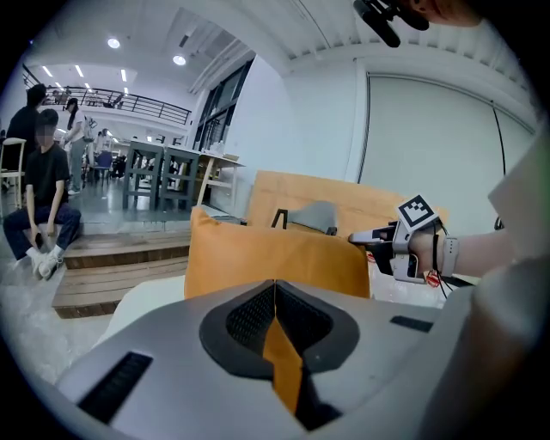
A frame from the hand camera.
<question>please estimate depth for the surface at (x=203, y=118)</question>
<answer>4.2 m.</answer>
<question>Which would the camera see as farther away: the surface at (x=347, y=180) or the surface at (x=252, y=177)?</question>
<answer>The surface at (x=252, y=177).</answer>
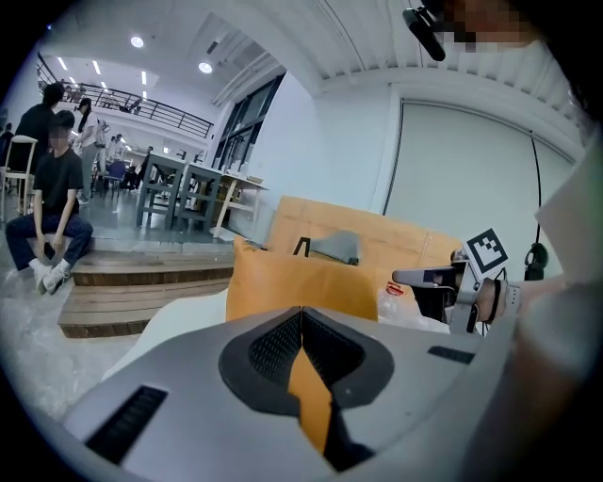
<question>please estimate depth for the surface at (x=277, y=189)</question>
<answer>1.9 m.</answer>
<question>Which would the camera see as farther away: the surface at (x=239, y=221) or the surface at (x=389, y=317)?</question>
<answer>The surface at (x=239, y=221).</answer>
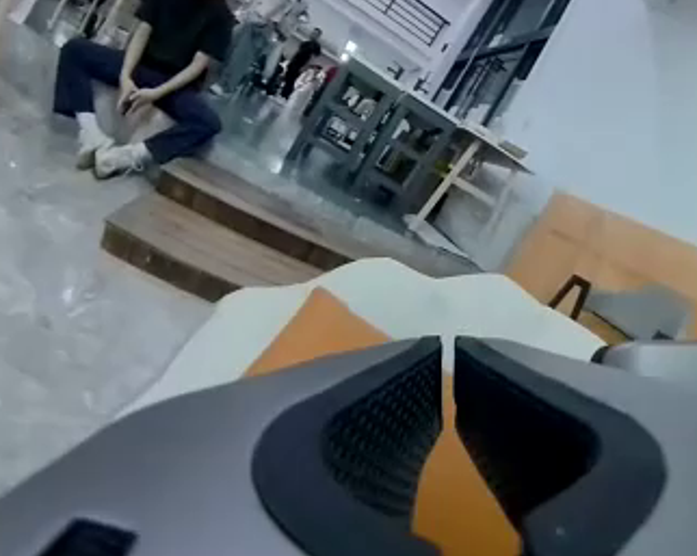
<question>please estimate depth for the surface at (x=258, y=187)</question>
<answer>1.6 m.</answer>
<question>Which would the camera see as farther away: the surface at (x=488, y=286) or the surface at (x=509, y=76)?</question>
<answer>The surface at (x=509, y=76).</answer>
